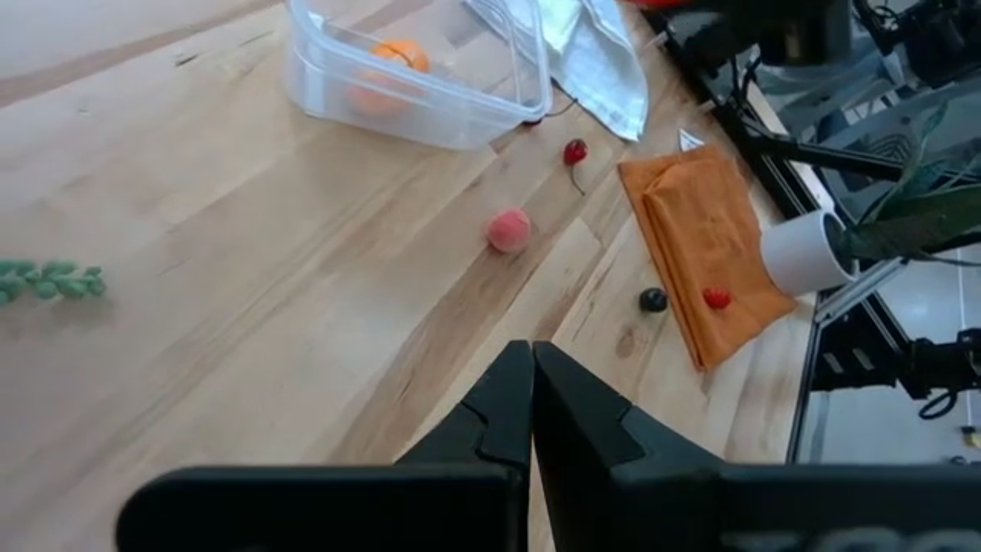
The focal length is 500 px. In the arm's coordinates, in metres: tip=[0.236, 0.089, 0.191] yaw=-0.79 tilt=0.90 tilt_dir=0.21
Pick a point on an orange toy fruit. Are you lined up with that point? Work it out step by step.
Orange toy fruit: pixel (373, 101)
Where the gripper would land if lowered vertically: (299, 430)
Gap right in the image ~ 0.006 m
Gap up in the image ~ 0.197 m
Image right, in the arm's axes = (cos(yaw), sin(yaw)) = (cos(-0.79), sin(-0.79)) = (0.704, -0.710)
Image up, in the arm's axes = (-sin(yaw), cos(yaw)) = (0.710, 0.704)
Move = gap right * image right + gap up * image up = 0.006 * (0.704, -0.710) + 0.197 * (0.710, 0.704) = (0.144, 0.134) m
New position = tip + move = (0.236, 0.089) + (0.144, 0.134) = (0.380, 0.223) m
Distance to move = sqrt(0.144**2 + 0.134**2) = 0.197 m
Lined up (within 0.02 m)? 0.197 >= 0.02, so no
